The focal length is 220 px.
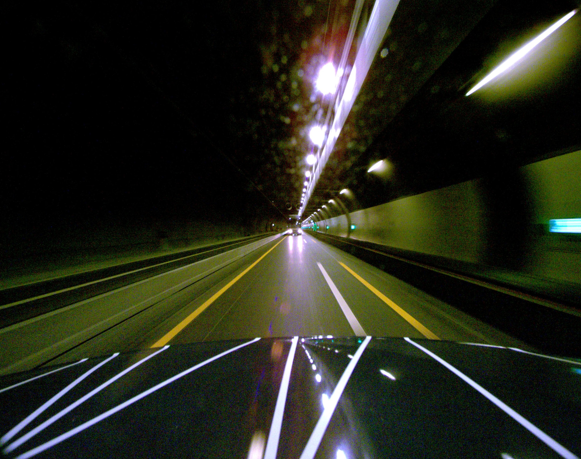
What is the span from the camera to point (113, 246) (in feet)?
40.6

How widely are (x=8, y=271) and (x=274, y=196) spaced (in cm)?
3582

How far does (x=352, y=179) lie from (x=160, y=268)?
1349 centimetres

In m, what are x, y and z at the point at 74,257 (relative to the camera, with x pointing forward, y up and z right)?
(10.20, -1.26, -9.88)

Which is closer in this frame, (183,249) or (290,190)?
(183,249)

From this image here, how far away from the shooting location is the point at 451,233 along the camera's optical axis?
876 centimetres

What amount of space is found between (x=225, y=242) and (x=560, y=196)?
25.8 m

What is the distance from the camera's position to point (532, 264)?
5.59 meters

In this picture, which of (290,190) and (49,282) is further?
(290,190)

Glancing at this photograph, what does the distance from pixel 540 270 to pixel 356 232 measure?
1804 cm

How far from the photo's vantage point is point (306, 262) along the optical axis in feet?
33.0

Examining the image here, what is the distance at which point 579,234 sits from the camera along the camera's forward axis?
4635mm

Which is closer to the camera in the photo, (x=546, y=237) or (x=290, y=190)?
(x=546, y=237)

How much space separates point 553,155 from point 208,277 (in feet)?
32.3

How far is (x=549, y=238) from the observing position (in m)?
5.30

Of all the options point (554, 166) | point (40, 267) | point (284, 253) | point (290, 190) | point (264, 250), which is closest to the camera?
point (554, 166)

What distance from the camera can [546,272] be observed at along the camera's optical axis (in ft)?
17.1

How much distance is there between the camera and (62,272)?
9250mm

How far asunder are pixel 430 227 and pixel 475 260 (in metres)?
3.07

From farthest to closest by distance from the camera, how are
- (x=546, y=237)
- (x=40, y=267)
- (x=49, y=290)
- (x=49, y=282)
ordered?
(x=40, y=267) > (x=49, y=282) > (x=49, y=290) > (x=546, y=237)

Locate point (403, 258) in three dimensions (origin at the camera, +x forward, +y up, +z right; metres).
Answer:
(9.70, -1.32, 5.20)

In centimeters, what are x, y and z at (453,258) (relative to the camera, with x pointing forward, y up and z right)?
(845, -115, 660)

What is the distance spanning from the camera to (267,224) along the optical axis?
75.7 meters
